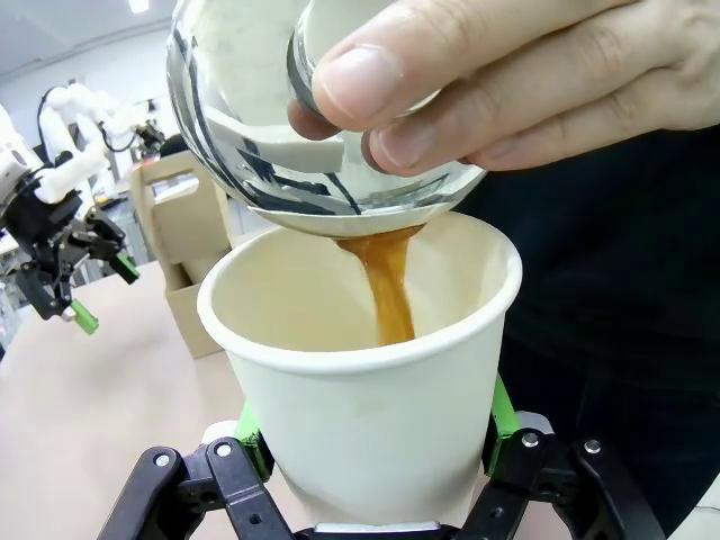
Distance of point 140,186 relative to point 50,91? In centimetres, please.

Approx. 176.7 centimetres

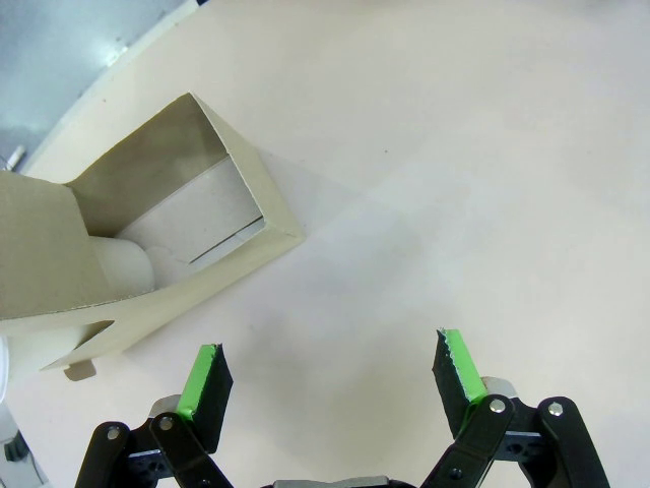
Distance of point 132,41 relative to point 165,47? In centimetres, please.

Approx. 4.8 centimetres

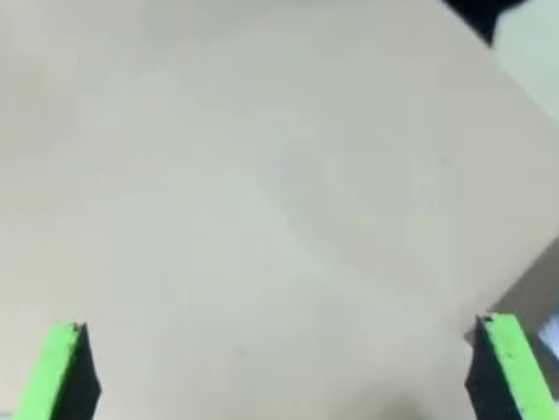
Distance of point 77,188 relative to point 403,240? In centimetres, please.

Approx. 25.3 centimetres

